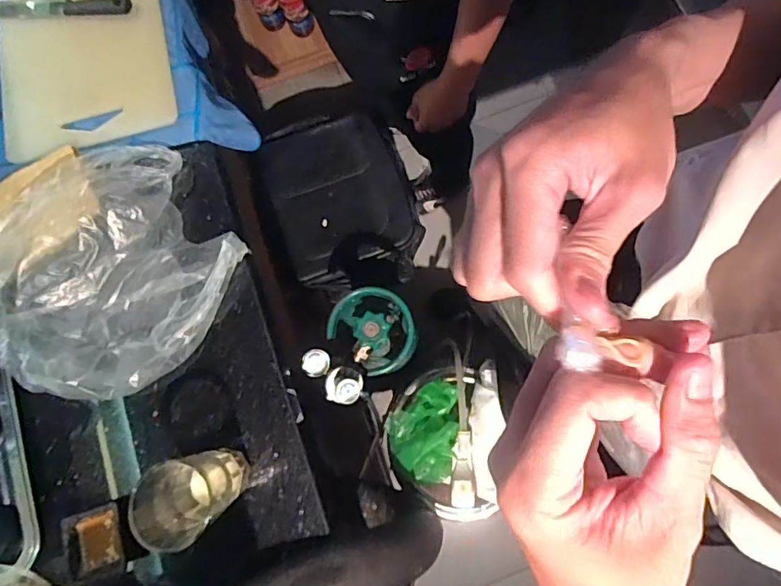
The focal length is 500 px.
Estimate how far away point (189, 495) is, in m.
0.531
